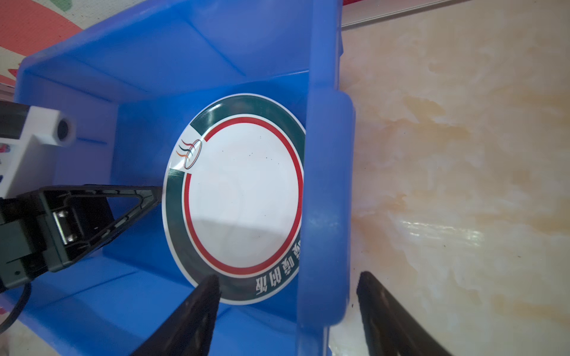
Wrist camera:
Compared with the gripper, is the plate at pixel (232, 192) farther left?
Yes

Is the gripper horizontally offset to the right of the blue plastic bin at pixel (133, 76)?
Yes

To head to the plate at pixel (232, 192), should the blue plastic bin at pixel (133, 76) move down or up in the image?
Down

